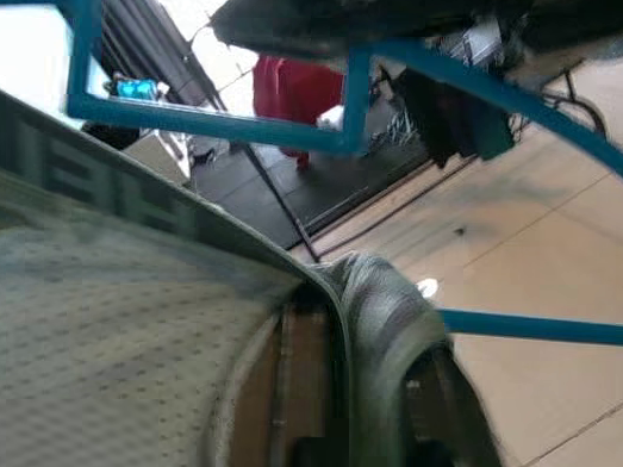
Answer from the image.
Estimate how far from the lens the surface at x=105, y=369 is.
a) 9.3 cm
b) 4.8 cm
a
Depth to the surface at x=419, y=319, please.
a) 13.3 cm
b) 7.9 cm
b
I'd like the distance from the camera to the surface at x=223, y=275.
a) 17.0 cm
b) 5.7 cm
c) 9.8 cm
c
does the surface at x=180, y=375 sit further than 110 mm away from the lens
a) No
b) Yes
a
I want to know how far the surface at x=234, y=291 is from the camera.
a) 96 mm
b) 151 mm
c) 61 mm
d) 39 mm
a
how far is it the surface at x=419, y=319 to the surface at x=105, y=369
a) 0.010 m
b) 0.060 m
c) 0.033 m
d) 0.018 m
b
